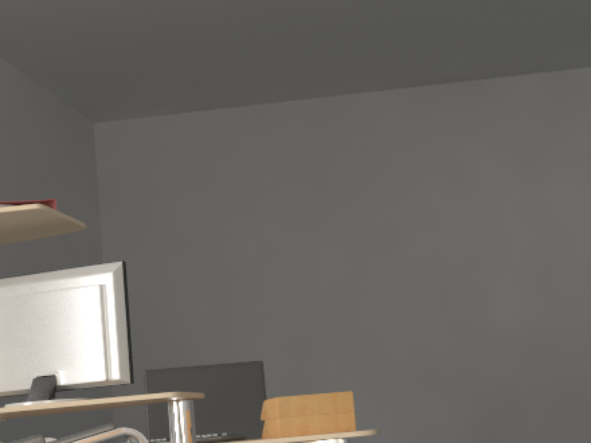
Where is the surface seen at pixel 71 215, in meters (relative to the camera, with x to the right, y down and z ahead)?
(-1.43, -0.03, 7.81)

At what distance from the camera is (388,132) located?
8117 millimetres

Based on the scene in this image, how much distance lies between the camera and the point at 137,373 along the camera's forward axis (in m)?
8.15

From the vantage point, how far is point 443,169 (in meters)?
8.02

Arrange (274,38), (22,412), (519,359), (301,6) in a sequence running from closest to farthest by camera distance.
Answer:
1. (22,412)
2. (301,6)
3. (274,38)
4. (519,359)

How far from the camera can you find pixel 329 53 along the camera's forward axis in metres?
7.29

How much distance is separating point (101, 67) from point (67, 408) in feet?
13.2

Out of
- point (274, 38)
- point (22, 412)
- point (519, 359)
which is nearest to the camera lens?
point (22, 412)

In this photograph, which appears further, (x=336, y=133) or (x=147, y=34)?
(x=336, y=133)

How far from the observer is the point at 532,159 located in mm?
7926

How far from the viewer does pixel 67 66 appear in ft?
23.7

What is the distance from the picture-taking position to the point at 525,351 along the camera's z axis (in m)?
7.73

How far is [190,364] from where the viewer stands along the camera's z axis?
26.6ft

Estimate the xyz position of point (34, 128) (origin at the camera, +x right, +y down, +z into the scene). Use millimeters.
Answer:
(-1558, -552, 7347)

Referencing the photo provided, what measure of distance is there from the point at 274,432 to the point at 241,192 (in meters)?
4.83

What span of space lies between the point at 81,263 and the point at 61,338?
4.26 m

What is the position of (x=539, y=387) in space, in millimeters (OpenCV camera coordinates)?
(1598, 1086, 7674)

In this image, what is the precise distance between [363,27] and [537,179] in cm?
179

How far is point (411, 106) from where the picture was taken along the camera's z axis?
8120 mm

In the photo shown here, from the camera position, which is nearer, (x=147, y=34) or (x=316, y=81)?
(x=147, y=34)

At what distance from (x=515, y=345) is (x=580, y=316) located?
1.56ft

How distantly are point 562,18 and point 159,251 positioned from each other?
10.3ft

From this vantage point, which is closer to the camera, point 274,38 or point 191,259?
point 274,38
